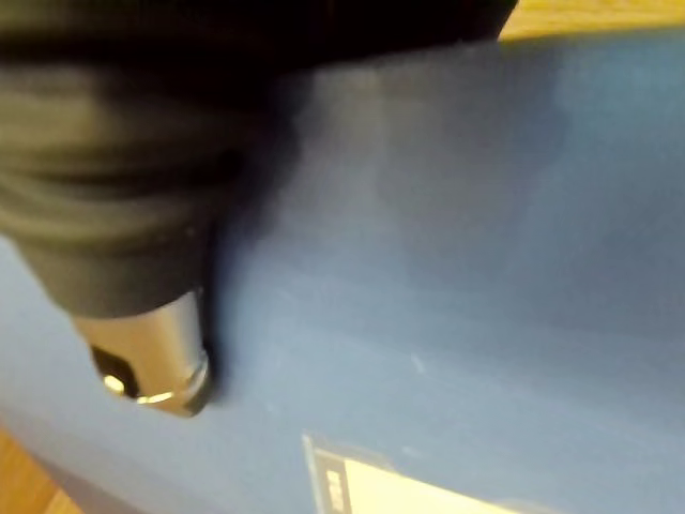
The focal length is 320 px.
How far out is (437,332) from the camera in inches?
4.17

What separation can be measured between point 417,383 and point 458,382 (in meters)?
0.015

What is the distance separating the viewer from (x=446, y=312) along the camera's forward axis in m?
0.101

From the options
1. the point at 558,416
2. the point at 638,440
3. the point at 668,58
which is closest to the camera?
the point at 668,58

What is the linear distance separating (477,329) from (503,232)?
0.030m

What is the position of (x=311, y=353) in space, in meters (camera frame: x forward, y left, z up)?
(0.142, 0.009, -0.037)

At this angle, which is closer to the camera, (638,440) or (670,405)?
(670,405)

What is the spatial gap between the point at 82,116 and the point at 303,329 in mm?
99

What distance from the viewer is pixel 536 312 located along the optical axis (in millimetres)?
92

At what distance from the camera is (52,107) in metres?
0.090

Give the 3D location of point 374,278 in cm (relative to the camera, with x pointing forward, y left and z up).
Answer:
(10.8, -1.4, -0.3)

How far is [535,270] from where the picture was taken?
0.087m

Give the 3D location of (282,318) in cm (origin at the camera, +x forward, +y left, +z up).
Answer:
(13.8, 2.2, -2.1)

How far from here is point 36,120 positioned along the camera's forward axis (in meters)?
0.092

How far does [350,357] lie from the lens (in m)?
0.132

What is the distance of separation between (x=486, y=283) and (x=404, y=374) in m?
0.049

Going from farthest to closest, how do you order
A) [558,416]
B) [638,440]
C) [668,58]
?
1. [638,440]
2. [558,416]
3. [668,58]

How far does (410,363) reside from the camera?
117mm

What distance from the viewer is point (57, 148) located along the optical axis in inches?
3.76

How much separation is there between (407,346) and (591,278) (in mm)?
56

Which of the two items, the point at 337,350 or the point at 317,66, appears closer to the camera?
the point at 317,66

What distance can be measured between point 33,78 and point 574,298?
0.158 metres
